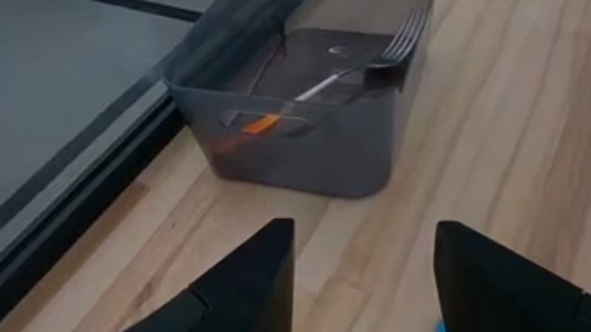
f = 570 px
need distance point 81,299 to point 259,20
Answer in inches. Digits only.
9.9

need distance point 91,275 to point 27,72
Answer in inches. Digits only.
79.8

need distance point 118,311 to point 375,219
Answer in inches. Digits only.
6.0

i need the depth for point 118,311
Answer in inches. Digits only.
12.4

Point 375,219 closer than 5.3 inches to the lens? (Y/N)
N

Find the depth of point 259,20. Answer in inches. Digits only.
17.9

How much more distant than point 91,275 is point 27,72? Answer in inches. Digits only.
70.3

